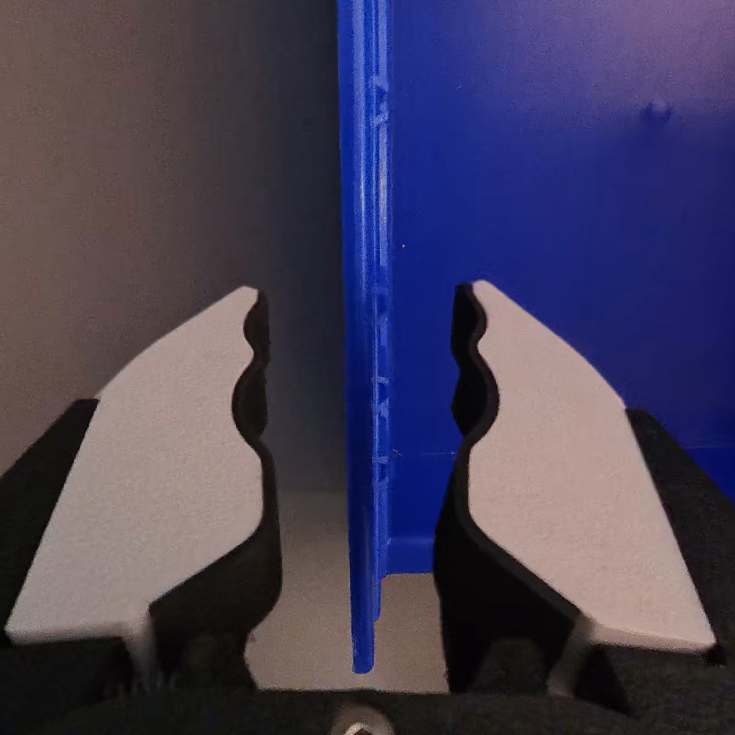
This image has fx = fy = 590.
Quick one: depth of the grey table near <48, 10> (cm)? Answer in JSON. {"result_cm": 18.3}
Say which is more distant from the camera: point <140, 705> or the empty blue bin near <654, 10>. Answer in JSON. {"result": "empty blue bin near <654, 10>"}
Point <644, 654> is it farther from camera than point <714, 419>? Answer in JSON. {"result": false}
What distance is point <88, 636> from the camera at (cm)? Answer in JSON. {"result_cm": 6.3}
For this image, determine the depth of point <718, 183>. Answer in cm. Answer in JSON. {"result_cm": 20.5}
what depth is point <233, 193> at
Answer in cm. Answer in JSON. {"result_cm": 20.5}
